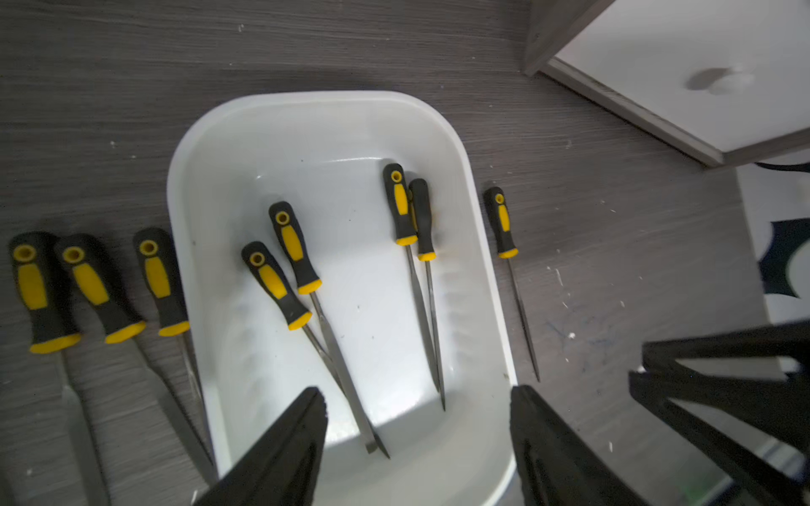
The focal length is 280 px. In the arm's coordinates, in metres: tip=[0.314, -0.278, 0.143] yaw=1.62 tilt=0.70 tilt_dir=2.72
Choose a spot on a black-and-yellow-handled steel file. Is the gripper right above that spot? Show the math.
Black-and-yellow-handled steel file: at (85, 260)
Spot straight below the gripper: (354, 340)
Gap right in the picture ≈ -0.151 m
Gap up in the picture ≈ 0.051 m
Picture right, in the arm's axes = (cos(yaw), sin(yaw)) = (cos(1.62), sin(1.62)) = (-0.049, 0.999)
Picture up, in the arm's axes = (-sin(yaw), cos(yaw)) = (-0.999, -0.049)
Move = gap right × picture right + gap up × picture up = -0.151 × (-0.049, 0.999) + 0.051 × (-0.999, -0.049) = (-0.044, -0.153) m
New position = tip + move = (0.314, -0.278) + (-0.044, -0.153) = (0.270, -0.431) m
Length of the move = √((-0.044)² + (-0.153)²) = 0.159 m
Lined up (within 0.02 m)? 0.159 ≥ 0.02, so no
